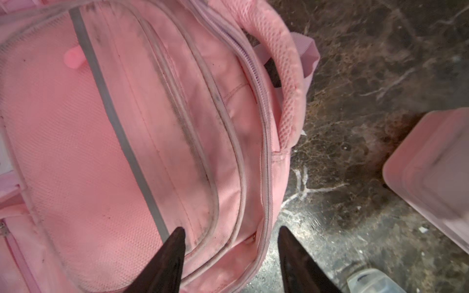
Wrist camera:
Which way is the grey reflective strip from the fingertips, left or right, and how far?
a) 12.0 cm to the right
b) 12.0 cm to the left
b) 12.0 cm to the left
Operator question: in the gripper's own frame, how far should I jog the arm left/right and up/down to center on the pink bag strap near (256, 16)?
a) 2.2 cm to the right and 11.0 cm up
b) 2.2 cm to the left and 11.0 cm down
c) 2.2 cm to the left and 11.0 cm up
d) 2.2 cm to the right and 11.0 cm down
a) 2.2 cm to the right and 11.0 cm up
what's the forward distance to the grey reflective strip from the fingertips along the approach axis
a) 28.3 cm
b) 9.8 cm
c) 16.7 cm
b) 9.8 cm
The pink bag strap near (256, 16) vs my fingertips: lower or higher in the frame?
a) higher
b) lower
a) higher
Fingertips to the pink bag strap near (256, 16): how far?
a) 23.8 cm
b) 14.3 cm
b) 14.3 cm
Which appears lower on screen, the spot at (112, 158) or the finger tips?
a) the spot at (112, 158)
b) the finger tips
b) the finger tips
